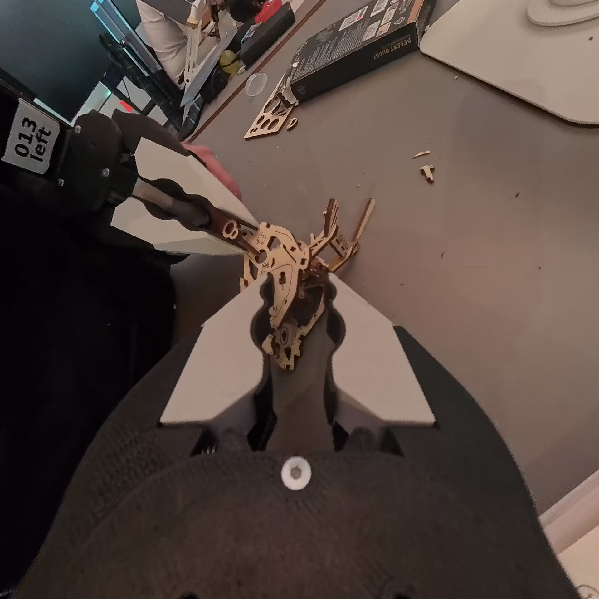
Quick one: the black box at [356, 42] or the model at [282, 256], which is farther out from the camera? The black box lies farther out.
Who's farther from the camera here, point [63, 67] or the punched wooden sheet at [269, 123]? The farther one is point [63, 67].
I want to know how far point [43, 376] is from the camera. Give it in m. Close to 0.18 m.
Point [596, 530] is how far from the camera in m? Roughly 0.08 m.
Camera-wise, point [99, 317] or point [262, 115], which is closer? It's point [99, 317].
